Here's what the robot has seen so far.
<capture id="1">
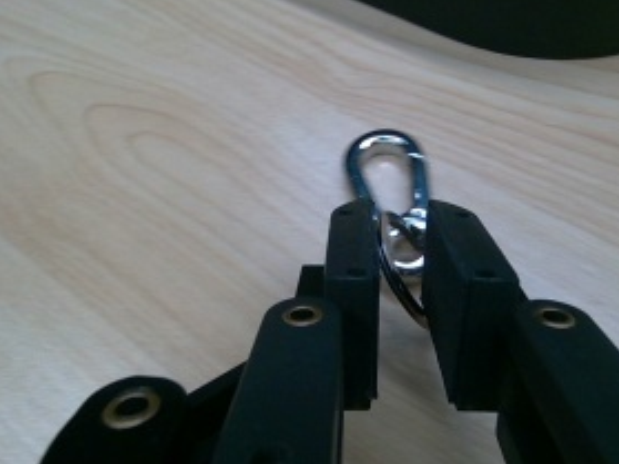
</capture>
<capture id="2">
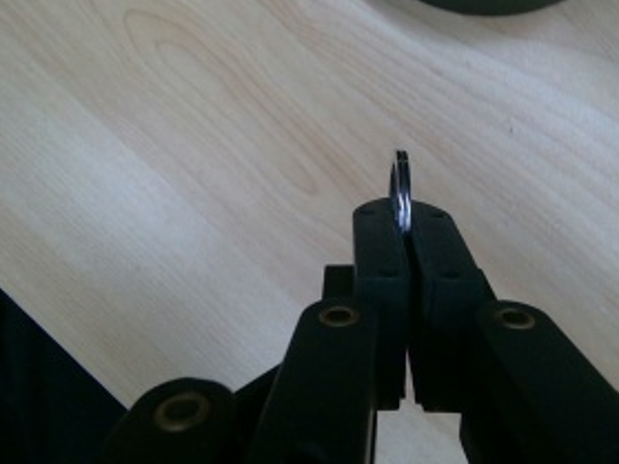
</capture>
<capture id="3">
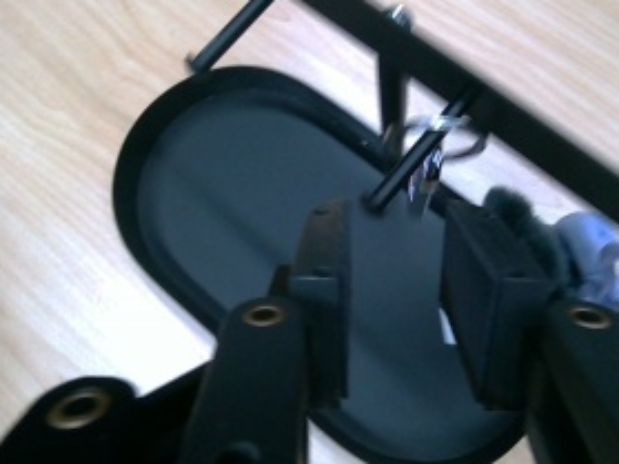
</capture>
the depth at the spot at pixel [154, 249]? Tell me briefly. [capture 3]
Around 33.1 cm.
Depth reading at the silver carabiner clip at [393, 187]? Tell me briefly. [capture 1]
13.7 cm, roughly.
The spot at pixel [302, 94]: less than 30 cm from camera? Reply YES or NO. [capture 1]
YES
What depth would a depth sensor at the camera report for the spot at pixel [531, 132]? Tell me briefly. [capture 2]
Approximately 20.7 cm.
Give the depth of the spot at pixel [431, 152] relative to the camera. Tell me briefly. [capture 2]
Its depth is about 21.3 cm.
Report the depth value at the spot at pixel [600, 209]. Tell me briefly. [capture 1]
The spot at pixel [600, 209] sits about 12.6 cm away.
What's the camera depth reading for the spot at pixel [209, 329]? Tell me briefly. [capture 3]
Maybe 31.6 cm.
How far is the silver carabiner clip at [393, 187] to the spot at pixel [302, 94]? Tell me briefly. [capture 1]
The distance is about 4.7 cm.
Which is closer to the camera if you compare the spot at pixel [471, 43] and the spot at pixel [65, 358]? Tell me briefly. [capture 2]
It's the spot at pixel [471, 43].
